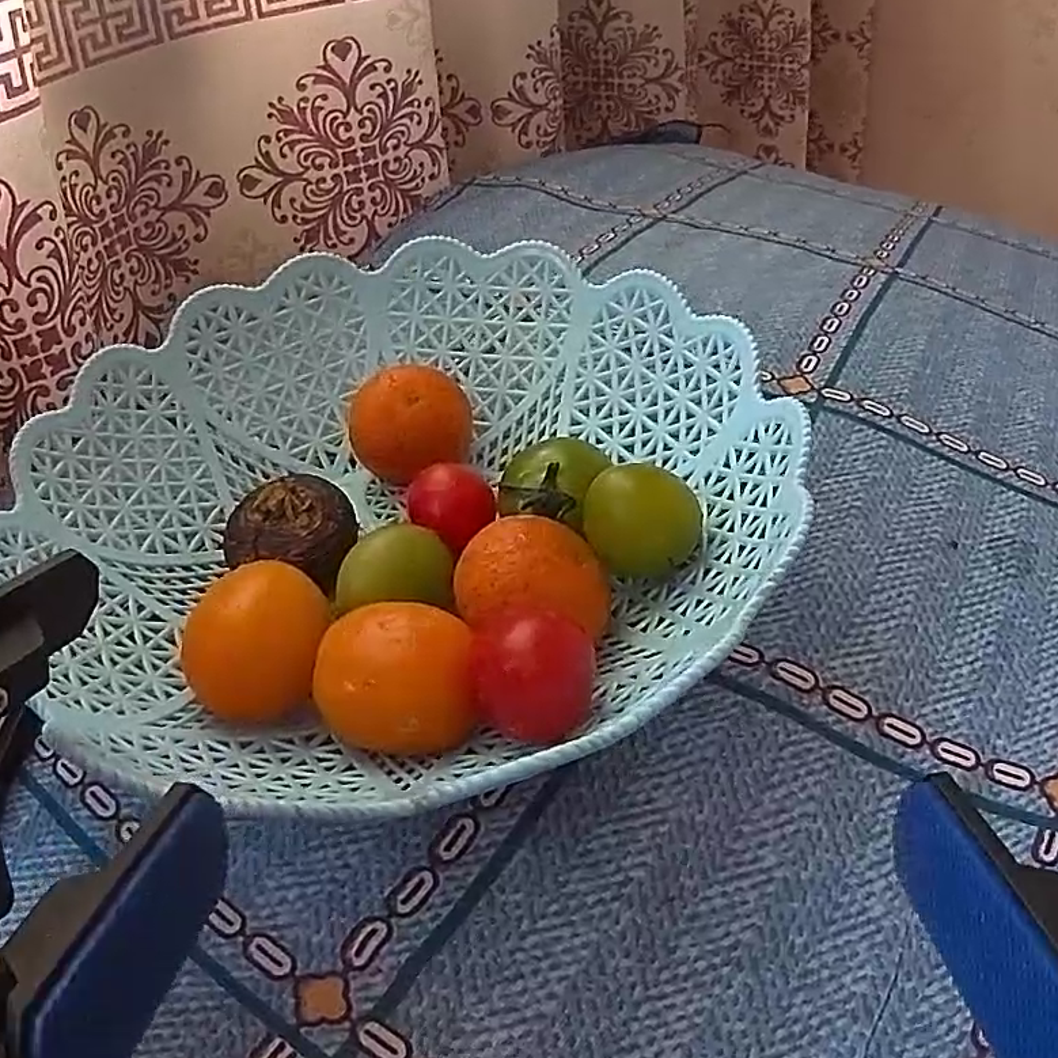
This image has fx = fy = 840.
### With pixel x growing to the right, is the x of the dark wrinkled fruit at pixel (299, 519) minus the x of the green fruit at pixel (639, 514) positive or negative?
negative

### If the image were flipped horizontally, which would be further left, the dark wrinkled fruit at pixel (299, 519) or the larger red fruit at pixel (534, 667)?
the larger red fruit

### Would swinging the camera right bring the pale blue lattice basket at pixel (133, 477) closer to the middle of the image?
no

